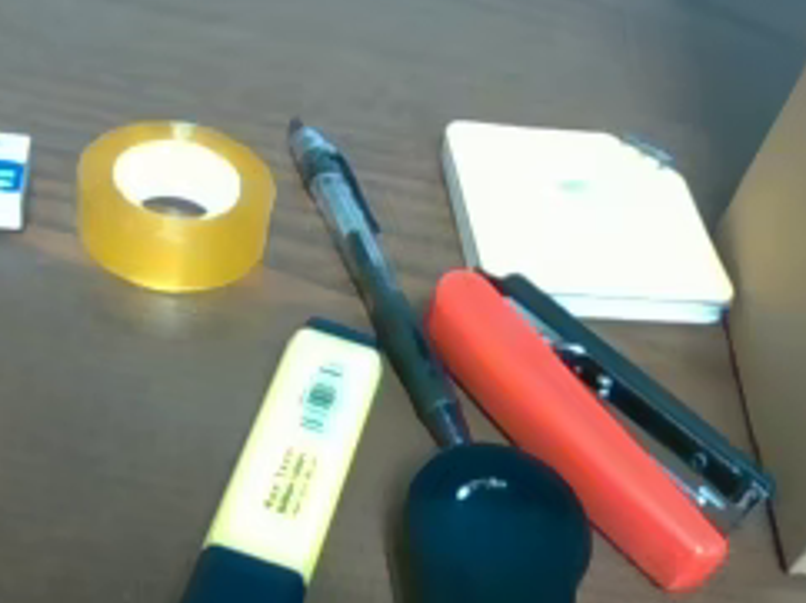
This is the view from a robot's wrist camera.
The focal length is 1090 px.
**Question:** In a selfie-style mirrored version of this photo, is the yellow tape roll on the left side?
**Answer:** No

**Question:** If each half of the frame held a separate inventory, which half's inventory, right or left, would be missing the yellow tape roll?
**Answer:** Right

